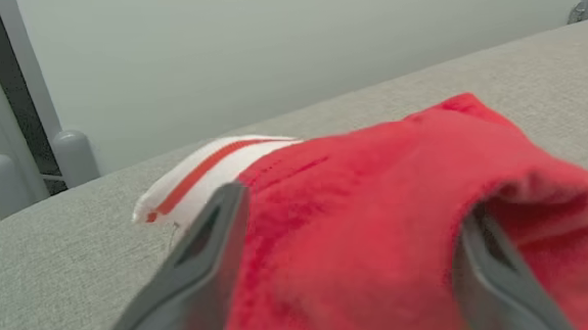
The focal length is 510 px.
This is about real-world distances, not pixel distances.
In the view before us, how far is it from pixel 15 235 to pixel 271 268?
0.264 metres

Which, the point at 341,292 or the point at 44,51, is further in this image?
the point at 44,51

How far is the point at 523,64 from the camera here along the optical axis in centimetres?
45.8

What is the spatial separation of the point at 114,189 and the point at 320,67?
0.472 meters

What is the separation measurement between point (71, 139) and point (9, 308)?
38.8 centimetres

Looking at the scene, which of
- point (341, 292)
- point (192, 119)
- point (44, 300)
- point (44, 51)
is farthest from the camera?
point (192, 119)

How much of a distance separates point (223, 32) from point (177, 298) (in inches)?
24.10

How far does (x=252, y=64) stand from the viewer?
2.312 ft

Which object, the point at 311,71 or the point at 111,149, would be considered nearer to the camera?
the point at 111,149

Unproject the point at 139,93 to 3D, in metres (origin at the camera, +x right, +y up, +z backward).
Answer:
(-0.192, 0.089, -0.649)

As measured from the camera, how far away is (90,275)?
0.278 metres

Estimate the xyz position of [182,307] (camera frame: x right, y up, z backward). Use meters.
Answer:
(-0.017, -0.022, -0.079)

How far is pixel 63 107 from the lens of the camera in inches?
23.97

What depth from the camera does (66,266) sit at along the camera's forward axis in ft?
0.943

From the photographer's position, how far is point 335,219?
122 mm

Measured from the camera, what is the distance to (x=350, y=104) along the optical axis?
16.80 inches

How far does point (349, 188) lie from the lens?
0.126 meters

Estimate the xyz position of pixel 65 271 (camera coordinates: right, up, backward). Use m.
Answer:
(-0.124, -0.058, -0.285)

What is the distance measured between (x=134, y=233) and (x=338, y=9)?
1.718ft

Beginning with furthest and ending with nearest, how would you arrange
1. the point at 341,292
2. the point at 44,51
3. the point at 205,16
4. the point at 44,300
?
1. the point at 205,16
2. the point at 44,51
3. the point at 44,300
4. the point at 341,292

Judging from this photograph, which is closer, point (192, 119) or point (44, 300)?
point (44, 300)

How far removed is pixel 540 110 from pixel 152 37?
44.9cm

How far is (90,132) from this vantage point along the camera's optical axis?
2.107ft
